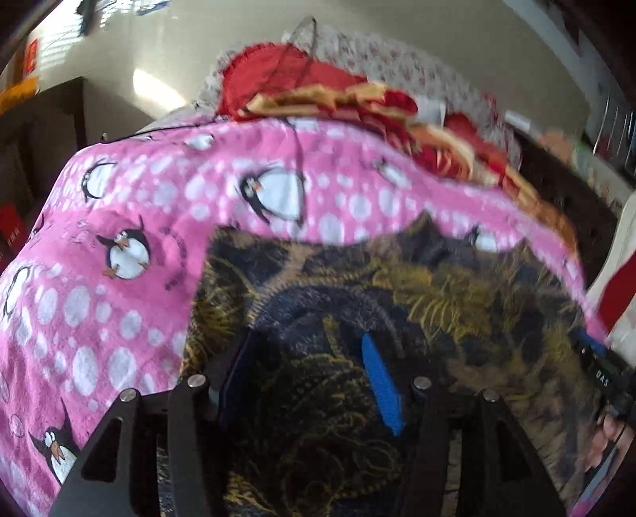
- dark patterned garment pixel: (357, 302)
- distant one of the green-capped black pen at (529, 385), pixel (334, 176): No green-capped black pen in this image
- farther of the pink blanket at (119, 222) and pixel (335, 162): pixel (335, 162)
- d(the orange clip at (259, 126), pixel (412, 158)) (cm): Not in this picture
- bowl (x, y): Bowl not found
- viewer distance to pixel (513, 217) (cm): 22.4
